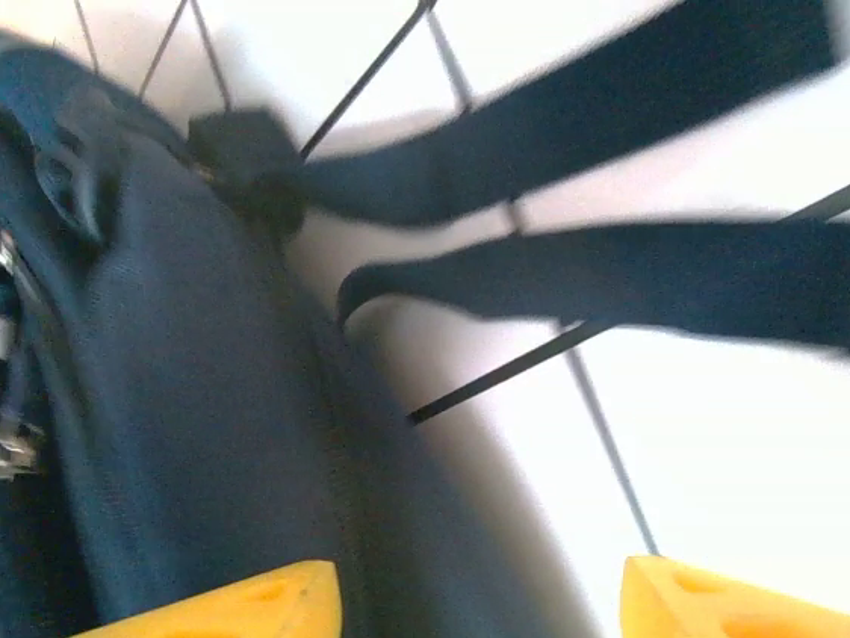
**Is the gripper's aim off the strap @ (705, 56) by no more than 2 in? Return a boolean.**
false

